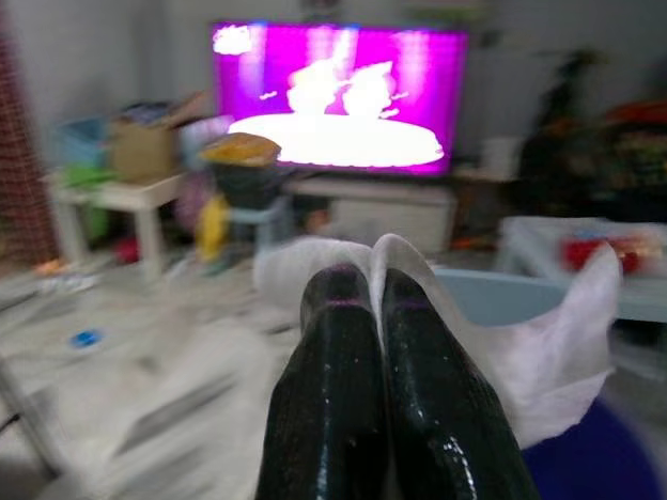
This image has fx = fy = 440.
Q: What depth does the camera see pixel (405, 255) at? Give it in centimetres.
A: 11.2 centimeters.
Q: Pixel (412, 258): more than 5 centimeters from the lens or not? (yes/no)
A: Yes.
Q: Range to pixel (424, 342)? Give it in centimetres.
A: 6.6 centimeters.
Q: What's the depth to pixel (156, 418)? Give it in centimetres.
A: 113.3 centimeters.
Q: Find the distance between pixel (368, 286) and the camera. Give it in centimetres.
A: 9.1 centimeters.
